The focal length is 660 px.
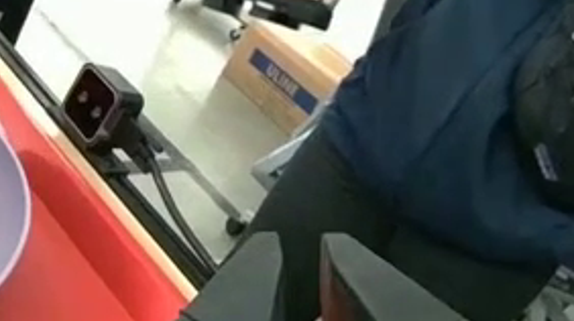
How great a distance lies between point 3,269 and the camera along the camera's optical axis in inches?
11.01

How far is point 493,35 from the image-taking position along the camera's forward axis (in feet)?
1.922

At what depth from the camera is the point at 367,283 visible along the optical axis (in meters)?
0.086

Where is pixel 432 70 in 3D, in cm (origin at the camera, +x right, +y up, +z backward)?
(13.4, 8.4, -61.9)

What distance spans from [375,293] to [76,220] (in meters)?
0.330

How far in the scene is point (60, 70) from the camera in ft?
7.780

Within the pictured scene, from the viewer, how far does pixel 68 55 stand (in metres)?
2.510

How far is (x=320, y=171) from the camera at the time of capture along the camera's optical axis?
71.6 cm

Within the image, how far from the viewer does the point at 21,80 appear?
20.23 inches

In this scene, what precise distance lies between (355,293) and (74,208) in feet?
1.091

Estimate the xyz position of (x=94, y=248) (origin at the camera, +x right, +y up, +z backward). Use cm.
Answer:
(-11.0, -5.1, -37.2)

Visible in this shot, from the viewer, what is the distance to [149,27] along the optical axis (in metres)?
3.293

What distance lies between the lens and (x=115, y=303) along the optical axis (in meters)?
0.354

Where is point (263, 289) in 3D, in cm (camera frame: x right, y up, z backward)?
(-0.3, -1.6, -8.3)
